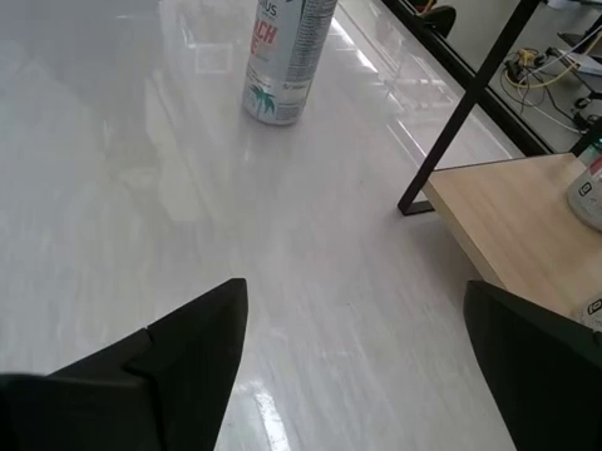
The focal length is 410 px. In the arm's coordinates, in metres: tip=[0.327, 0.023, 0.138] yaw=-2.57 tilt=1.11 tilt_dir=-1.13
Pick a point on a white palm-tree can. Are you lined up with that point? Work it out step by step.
White palm-tree can: at (292, 20)
Spot straight below the gripper: (272, 439)
Offset right in the image ≈ -0.024 m, after correcting for the viewing angle (in raw pixels, the point is right of the landing spot)
Offset up in the image ≈ 0.259 m
Image right, in the arm's axes = (cos(yaw), sin(yaw)) = (cos(-2.57), sin(-2.57)) = (-0.841, -0.541)
Image up, in the arm's axes = (-sin(yaw), cos(yaw)) = (0.541, -0.841)
Move = offset right × image right + offset up × image up = -0.024 × (-0.841, -0.541) + 0.259 × (0.541, -0.841) = (0.160, -0.205) m
Target = tip + move = (0.327, 0.023) + (0.160, -0.205) = (0.487, -0.182) m
Distance to move = √(0.160² + (-0.205)²) = 0.260 m
Lined up (within 0.02 m)? 0.260 ≥ 0.02, so no
